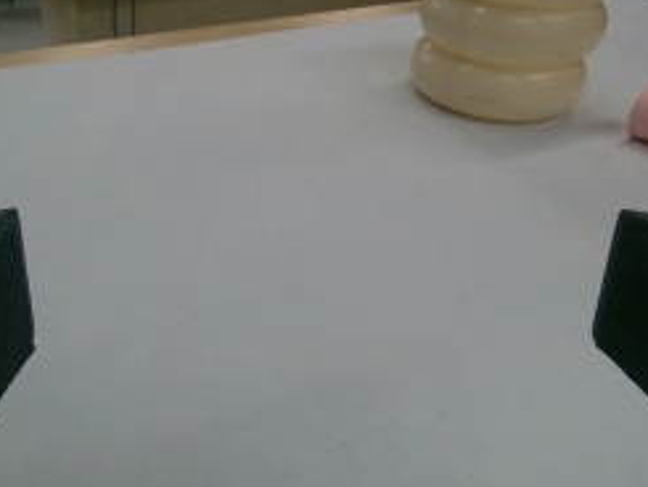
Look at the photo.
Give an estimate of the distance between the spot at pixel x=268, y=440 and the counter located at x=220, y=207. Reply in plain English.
They're about 12.0 cm apart.

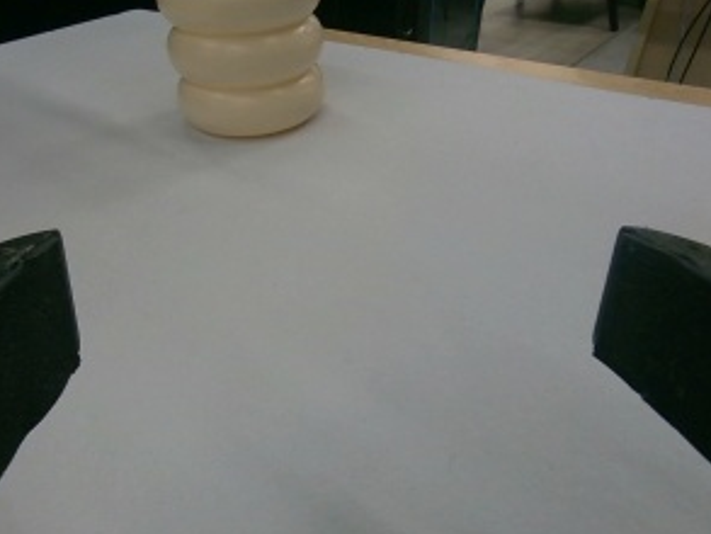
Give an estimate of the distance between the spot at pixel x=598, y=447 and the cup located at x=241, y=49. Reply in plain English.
They're about 26.7 cm apart.

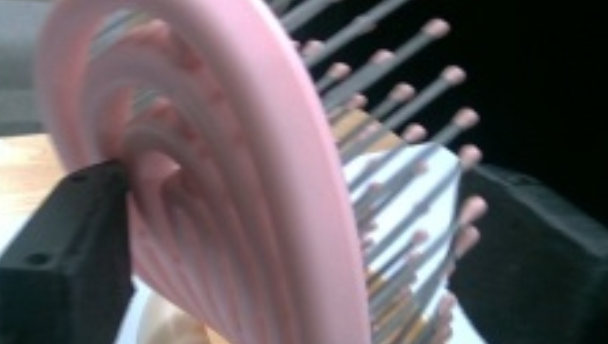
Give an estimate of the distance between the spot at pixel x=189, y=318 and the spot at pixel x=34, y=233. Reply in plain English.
They're about 8.6 cm apart.

